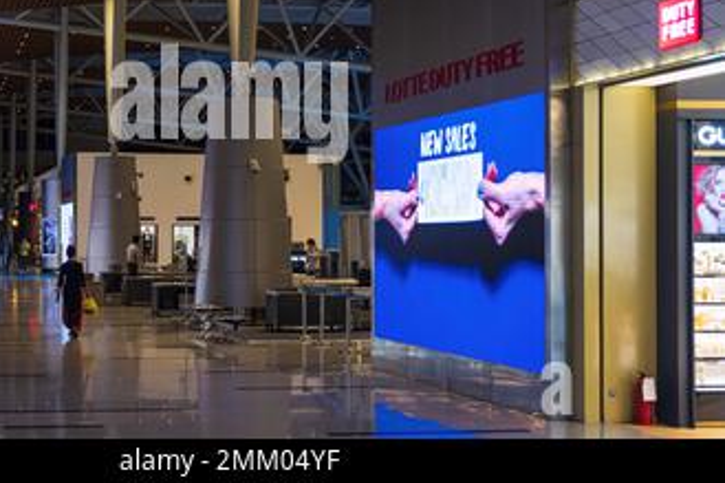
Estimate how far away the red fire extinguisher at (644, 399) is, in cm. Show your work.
Edges: (645, 373), (644, 425)
True size: about 37.2 cm
Size in the image = sqrt((645 - 644)^2 + (425 - 373)^2) = 52 px
Focal length: about 1420 px
Distance = focal length * true size / size in the image = 1420 * 37.2 / 52 = 1015.8 cm
